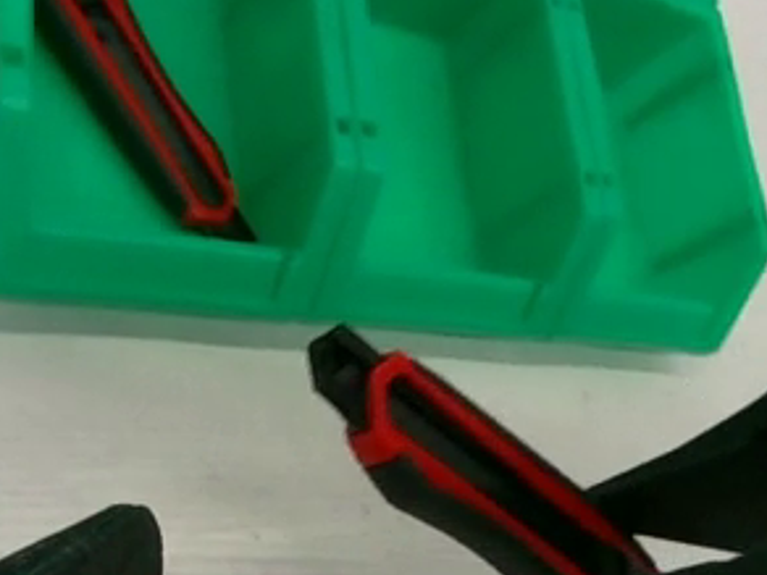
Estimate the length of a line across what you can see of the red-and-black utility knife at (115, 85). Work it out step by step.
True size ~ 3.0 cm
Opposite edges: (90, 100), (158, 62)
Apparent size = sqrt((158 - 90)**2 + (100 - 62)**2) = 78 px
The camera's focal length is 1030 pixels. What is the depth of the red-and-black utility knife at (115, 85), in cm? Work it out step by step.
Distance = focal length * true size / apparent size = 1030 * 3.0 / 78 = 39.6 cm
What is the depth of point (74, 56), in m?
0.381
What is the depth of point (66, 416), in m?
0.355
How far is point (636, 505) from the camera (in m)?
0.286
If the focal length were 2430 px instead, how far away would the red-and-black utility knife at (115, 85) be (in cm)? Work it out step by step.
Distance = focal length * true size / apparent size = 2430 * 3.0 / 78 = 93.5 cm
